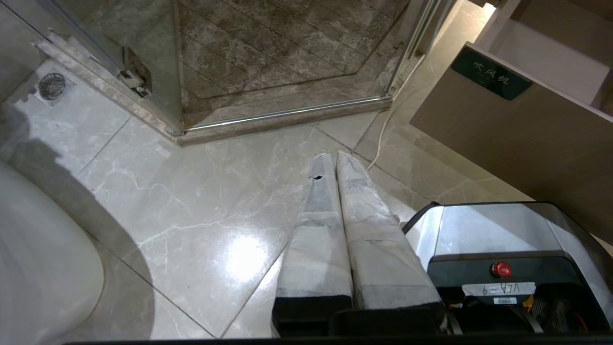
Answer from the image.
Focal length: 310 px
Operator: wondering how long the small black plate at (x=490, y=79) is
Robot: 0.096 m
